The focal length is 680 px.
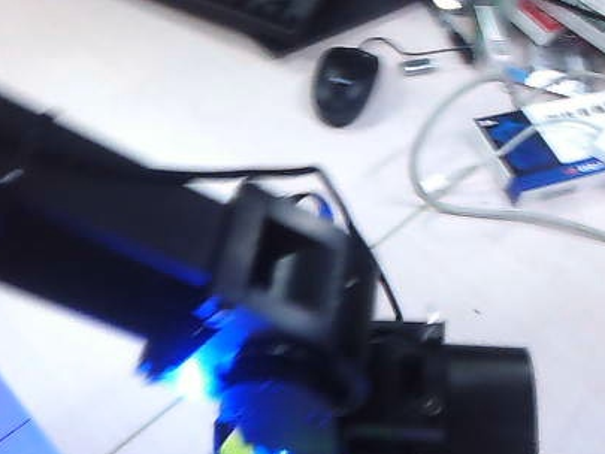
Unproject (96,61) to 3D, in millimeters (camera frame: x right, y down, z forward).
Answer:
(-206, -165, 691)

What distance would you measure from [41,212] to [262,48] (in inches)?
22.40

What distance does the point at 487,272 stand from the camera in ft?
1.835

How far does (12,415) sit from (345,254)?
1204mm

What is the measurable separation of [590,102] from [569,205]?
12.3 cm

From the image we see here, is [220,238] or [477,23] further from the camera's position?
[477,23]

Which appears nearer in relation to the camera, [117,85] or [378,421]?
[378,421]

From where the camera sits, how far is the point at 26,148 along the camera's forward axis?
189mm

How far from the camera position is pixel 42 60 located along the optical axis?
2.252ft

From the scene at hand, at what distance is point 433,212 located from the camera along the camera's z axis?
59.6cm

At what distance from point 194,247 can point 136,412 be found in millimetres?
312

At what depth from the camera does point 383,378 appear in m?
0.250

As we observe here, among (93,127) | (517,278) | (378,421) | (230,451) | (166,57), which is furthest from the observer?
(166,57)

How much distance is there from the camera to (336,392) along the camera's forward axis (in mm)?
214

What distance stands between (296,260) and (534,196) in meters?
0.438

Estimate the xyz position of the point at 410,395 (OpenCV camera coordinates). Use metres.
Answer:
(0.039, 0.061, 0.247)

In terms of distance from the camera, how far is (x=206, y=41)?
721mm

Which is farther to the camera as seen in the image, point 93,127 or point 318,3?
point 318,3

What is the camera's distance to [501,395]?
25.0cm

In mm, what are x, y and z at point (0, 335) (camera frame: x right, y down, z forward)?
(-216, 78, 505)

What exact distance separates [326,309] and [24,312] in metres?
0.378

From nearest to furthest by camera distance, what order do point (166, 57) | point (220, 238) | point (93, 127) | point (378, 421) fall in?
point (220, 238) < point (378, 421) < point (93, 127) < point (166, 57)

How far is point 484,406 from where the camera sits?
0.249 m
